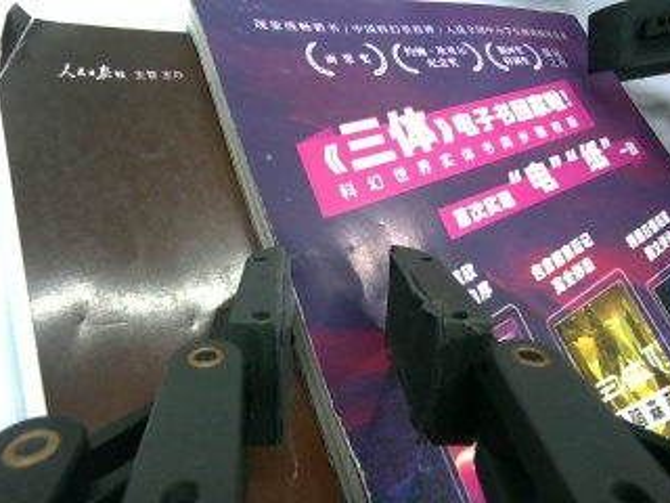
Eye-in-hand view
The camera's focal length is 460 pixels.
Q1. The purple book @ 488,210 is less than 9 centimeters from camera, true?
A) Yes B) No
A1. B)

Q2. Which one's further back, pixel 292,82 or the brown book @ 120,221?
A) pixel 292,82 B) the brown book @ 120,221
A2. A)

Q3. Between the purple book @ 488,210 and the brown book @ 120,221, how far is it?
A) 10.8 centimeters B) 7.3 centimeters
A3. A)

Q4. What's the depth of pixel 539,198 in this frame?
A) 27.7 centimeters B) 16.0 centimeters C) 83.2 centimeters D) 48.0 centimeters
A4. B)

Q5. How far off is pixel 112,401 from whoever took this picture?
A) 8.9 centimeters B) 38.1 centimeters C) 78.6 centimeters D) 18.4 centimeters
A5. A)

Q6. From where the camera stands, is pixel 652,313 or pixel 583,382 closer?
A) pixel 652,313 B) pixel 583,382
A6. B)

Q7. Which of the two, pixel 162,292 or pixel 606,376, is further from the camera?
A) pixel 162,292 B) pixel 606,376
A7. B)

